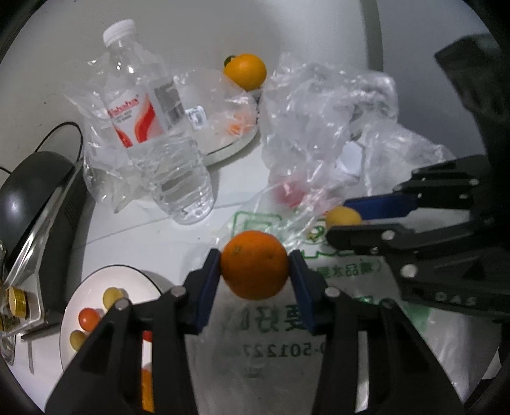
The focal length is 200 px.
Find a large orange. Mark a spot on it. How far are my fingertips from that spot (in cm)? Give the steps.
Where the fingertips would meet: at (252, 257), depth: about 13.1 cm
Large orange: at (254, 261), depth: about 10.1 cm
Ahead = object depth - fingertip depth = 10.1 - 13.1 = -3.0 cm
Right of the fingertips: about 0.1 cm
Down from the fingertips: about -0.5 cm
Straight-line distance = sqrt(ahead^2 + right^2 + down^2) = sqrt((-3.0)^2 + 0.1^2 + (-0.5)^2) = 3.0 cm
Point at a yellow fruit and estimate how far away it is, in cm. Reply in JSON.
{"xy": [340, 215], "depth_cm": 12.7}
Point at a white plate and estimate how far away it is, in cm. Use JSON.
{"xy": [140, 290], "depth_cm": 14.1}
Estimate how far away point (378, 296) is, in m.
0.120
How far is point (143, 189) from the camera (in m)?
0.277
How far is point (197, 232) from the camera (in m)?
0.205
